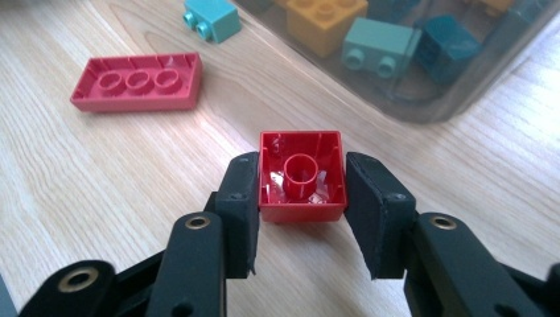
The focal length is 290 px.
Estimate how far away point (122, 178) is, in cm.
13.8
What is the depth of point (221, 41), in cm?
17.9
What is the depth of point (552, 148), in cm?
12.8
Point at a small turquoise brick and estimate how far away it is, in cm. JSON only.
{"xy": [213, 20], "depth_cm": 16.8}
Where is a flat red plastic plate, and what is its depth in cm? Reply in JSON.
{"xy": [138, 82], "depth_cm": 15.8}
